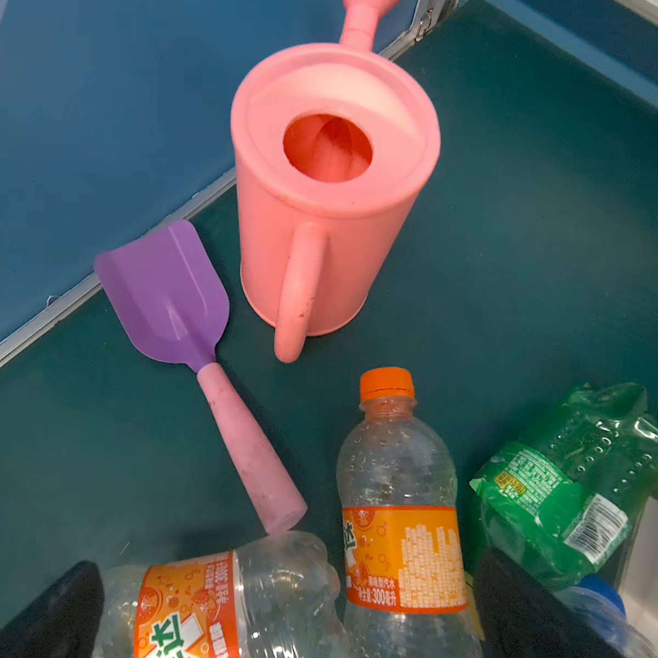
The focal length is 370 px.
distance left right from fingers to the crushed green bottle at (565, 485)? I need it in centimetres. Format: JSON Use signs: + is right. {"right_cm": 15.8}
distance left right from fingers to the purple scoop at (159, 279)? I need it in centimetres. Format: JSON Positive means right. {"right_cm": -8.1}
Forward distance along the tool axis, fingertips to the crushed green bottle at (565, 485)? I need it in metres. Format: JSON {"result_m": 0.091}
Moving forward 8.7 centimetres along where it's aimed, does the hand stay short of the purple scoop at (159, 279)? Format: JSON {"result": true}
